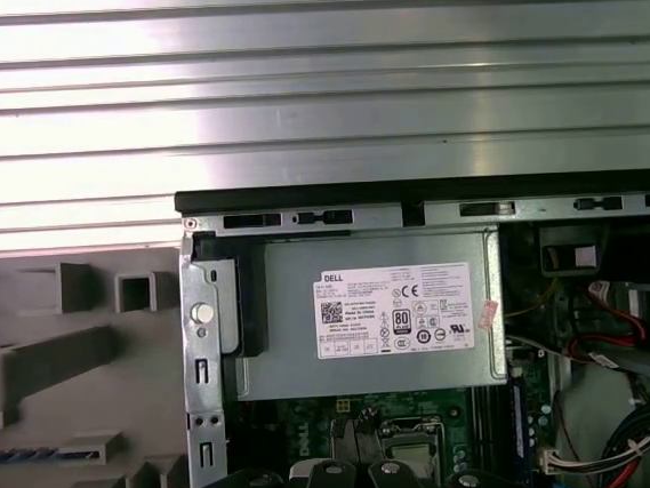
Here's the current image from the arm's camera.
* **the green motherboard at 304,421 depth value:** 0.35m
